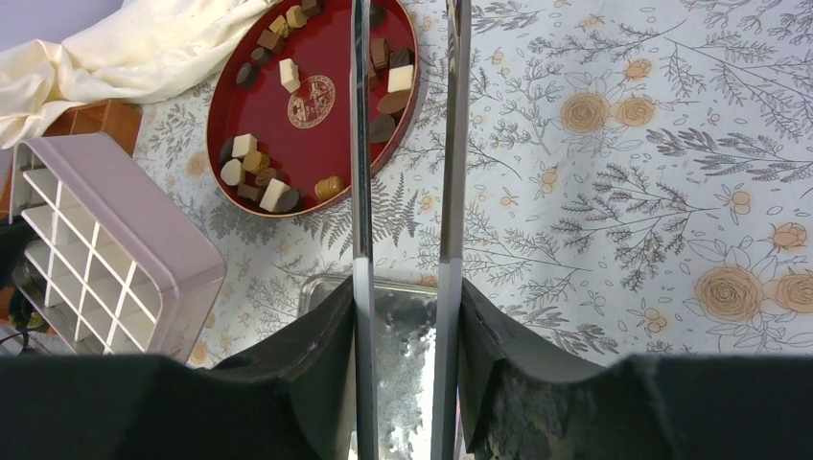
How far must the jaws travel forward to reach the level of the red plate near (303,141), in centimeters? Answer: 32 cm along the approach axis.
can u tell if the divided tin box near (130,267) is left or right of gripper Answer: For the divided tin box near (130,267), it's left.
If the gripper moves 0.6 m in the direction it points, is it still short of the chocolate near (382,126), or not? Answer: no
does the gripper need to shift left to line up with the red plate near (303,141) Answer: yes
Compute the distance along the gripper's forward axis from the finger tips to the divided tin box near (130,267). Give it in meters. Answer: Roughly 0.10 m ahead of the tips.
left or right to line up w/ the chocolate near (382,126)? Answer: From what I can see, left.
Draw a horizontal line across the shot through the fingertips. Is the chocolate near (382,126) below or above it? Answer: The chocolate near (382,126) appears above the fingertips in the shot.
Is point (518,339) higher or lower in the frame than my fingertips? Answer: Point (518,339) is lower in the frame.
